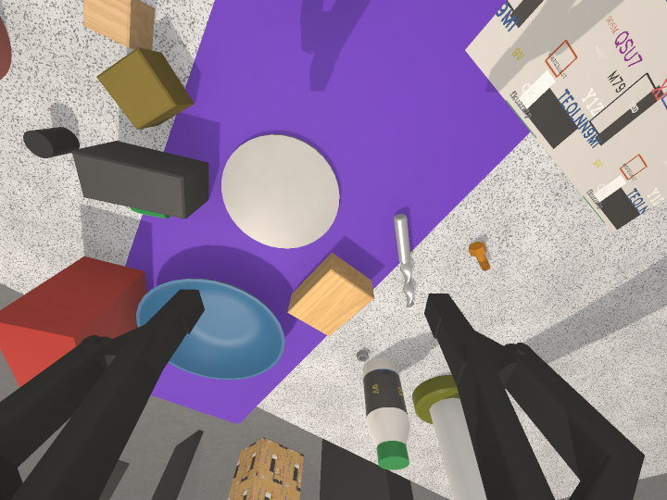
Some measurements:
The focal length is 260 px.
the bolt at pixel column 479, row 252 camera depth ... 233mm
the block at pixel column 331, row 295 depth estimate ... 240mm
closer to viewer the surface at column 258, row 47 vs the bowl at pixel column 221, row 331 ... the surface at column 258, row 47
